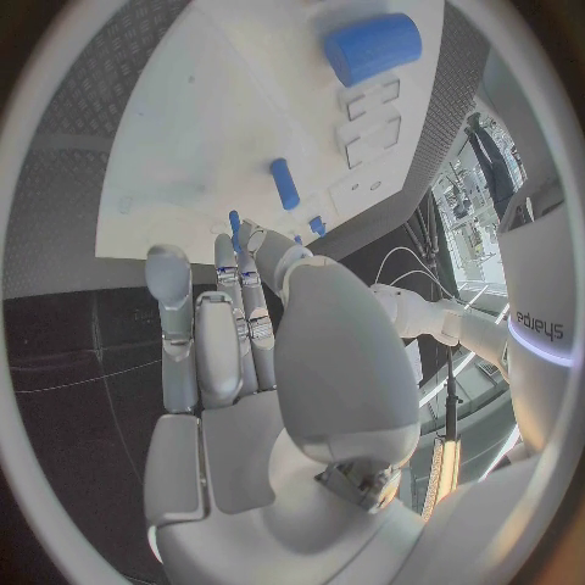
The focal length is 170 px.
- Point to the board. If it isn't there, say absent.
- (195,135)
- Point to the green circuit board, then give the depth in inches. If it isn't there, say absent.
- absent
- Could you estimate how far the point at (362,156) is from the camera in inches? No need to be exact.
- Approx. 6 in
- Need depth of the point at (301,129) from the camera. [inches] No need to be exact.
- Approx. 5 in
